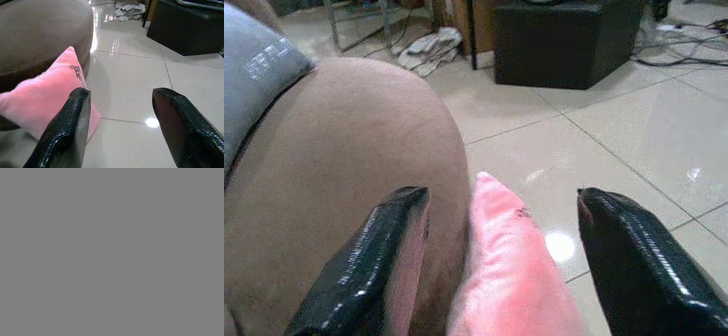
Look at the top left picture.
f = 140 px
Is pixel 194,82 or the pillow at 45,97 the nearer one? the pillow at 45,97
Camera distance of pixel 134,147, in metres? The depth is 0.618 metres.
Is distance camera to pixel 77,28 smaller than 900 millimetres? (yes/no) yes
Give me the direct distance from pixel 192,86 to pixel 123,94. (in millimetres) Looks like 438 millimetres.
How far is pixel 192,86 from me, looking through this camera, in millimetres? Approximately 876 millimetres.
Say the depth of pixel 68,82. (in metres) Maybe 0.411 metres.
